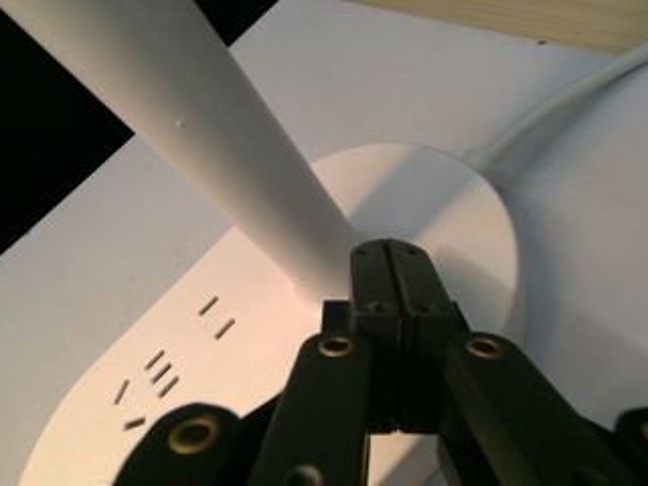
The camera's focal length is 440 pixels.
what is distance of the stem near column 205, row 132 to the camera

78 millimetres

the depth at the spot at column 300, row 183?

97 millimetres

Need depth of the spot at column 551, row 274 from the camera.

133 millimetres

